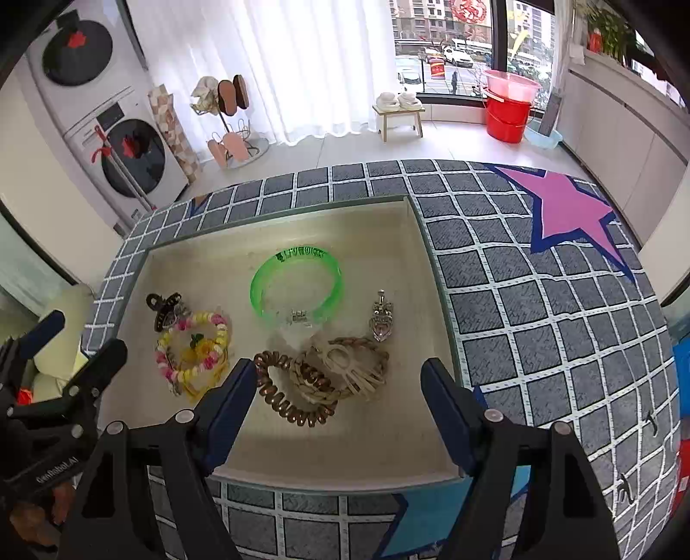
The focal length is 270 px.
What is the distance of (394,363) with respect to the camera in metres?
0.170

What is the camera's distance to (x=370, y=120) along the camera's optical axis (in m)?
1.431

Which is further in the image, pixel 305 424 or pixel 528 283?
pixel 528 283

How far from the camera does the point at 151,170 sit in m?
1.172

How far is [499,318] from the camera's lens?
17.2 cm

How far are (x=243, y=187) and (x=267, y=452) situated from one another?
30.6 centimetres

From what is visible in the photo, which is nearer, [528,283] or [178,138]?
[528,283]

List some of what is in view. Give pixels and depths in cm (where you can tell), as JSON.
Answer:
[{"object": "grey checked cloth", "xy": [539, 323], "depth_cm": 16.1}, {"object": "silver heart pendant", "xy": [382, 321], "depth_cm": 18.3}, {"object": "green bangle", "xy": [298, 284]}, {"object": "pink-yellow bead bracelet", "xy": [194, 345]}, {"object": "cream tray", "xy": [328, 457], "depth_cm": 14.2}, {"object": "brown coil hair tie", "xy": [285, 394]}]

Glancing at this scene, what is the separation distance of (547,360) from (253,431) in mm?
217

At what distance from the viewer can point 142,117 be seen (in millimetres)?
979

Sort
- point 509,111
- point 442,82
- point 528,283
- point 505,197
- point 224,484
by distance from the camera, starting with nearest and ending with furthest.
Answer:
point 224,484 → point 528,283 → point 505,197 → point 509,111 → point 442,82

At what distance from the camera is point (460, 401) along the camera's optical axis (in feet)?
0.250

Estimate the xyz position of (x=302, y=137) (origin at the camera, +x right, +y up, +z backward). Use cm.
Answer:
(-24.0, 105.3, -155.3)

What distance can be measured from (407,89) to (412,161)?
1.577 m

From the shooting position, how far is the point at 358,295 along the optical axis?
0.201m

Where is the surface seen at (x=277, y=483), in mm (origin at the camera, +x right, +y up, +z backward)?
(-32, -101, -113)

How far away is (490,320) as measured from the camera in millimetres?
173

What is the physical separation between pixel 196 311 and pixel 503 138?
1.840 metres
